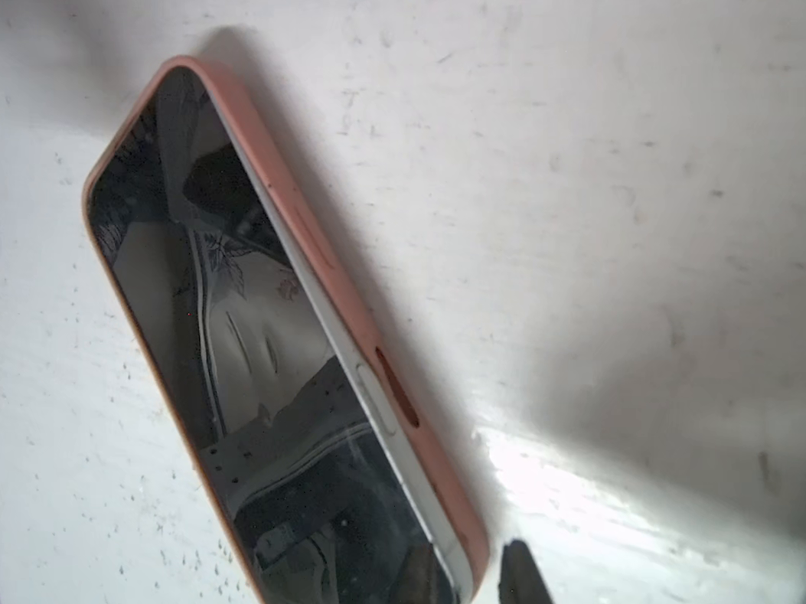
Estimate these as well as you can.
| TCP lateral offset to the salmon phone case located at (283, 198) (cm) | left 4.4 |
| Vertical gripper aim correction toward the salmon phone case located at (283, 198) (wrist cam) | up |
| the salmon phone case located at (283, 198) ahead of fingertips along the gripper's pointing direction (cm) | 6.1 |
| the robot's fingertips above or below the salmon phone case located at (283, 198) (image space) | below |
